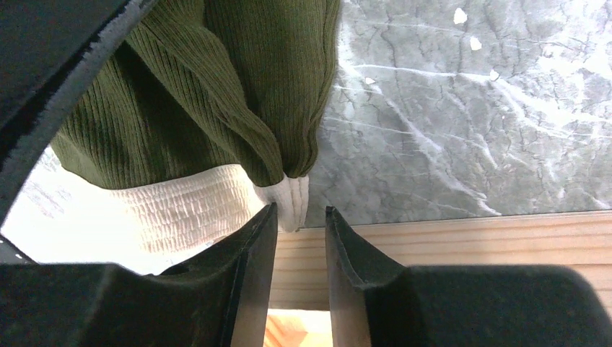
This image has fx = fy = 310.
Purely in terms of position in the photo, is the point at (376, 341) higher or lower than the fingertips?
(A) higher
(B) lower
(B)
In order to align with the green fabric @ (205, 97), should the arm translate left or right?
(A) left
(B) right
(A)
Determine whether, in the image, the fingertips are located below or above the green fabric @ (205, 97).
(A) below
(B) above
(A)
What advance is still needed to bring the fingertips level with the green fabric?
16 mm.
